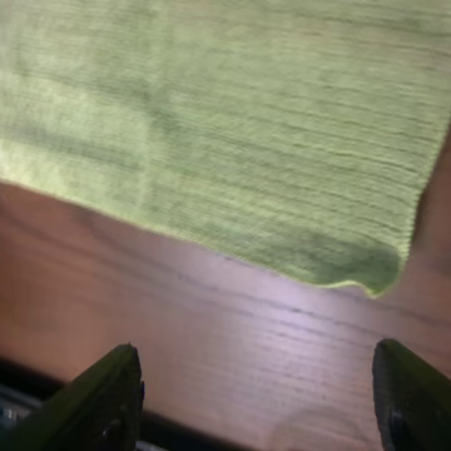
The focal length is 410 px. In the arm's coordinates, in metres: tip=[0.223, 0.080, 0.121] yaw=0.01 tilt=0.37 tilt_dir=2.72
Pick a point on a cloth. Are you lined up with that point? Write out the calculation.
Cloth: pixel (234, 120)
Going straight down, the gripper lands at: (335, 223)
Offset right in the picture ~ -0.057 m
Offset up in the picture ~ 0.053 m
Picture right, in the arm's axes = (cos(yaw), sin(yaw)) = (cos(0.01), sin(0.01)) = (1.000, 0.010)
Picture up, in the arm's axes = (-sin(yaw), cos(yaw)) = (-0.010, 1.000)
Move = offset right * picture right + offset up * picture up = -0.057 * (1.000, 0.010) + 0.053 * (-0.010, 1.000) = (-0.058, 0.052) m
New position = tip + move = (0.223, 0.080) + (-0.058, 0.052) = (0.165, 0.132) m
Length of the move = sqrt((-0.058)**2 + 0.052**2) = 0.078 m
Lined up (within 0.02 m)? 0.078 >= 0.02, so no
